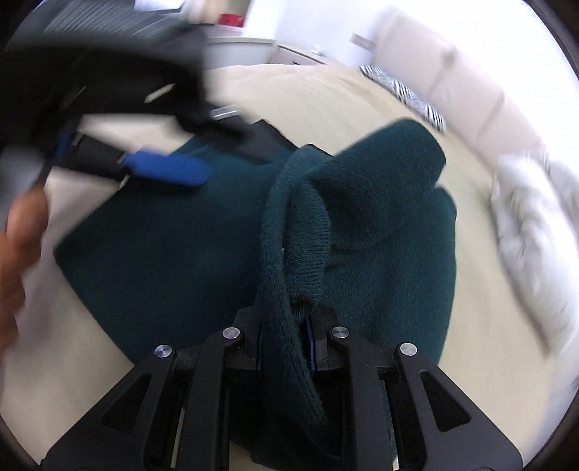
farther one between the surface at column 288, row 372 and the surface at column 386, row 170: The surface at column 386, row 170.
the surface at column 132, row 199 vs the surface at column 391, row 356 closest: The surface at column 391, row 356.
the surface at column 350, row 355 ↔ the surface at column 386, row 170 distance: 13.9 cm.
closer to camera (the surface at column 111, row 337 vs the surface at column 350, row 355): The surface at column 350, row 355.
